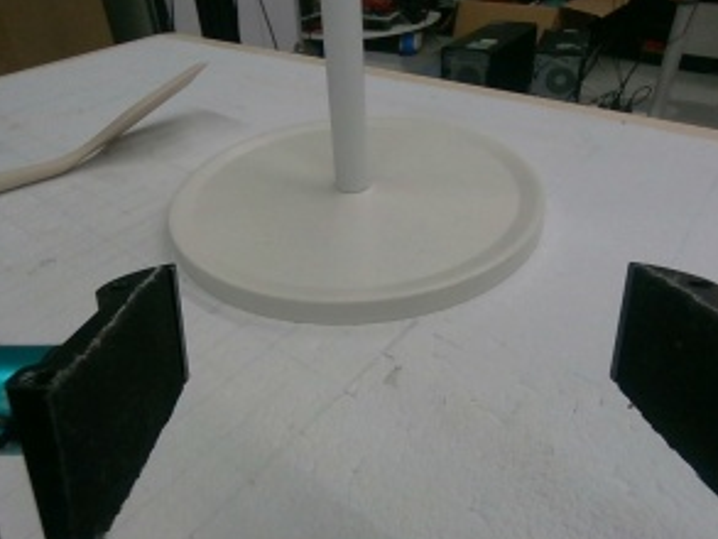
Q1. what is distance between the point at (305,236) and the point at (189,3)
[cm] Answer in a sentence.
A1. distance from the point at (305,236) to the point at (189,3) is roughly 146.7 centimetres

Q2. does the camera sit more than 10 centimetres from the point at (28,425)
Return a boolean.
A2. False

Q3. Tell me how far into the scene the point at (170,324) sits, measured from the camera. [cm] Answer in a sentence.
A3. From the viewpoint of this photo, the point at (170,324) is 9.3 centimetres away.

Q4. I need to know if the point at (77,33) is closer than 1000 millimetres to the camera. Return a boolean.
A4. False

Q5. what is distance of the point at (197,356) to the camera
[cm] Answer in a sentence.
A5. The point at (197,356) sits 21.7 centimetres from the camera.

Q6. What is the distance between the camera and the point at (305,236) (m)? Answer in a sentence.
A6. Seen from the camera, the point at (305,236) lies at a depth of 0.265 metres.

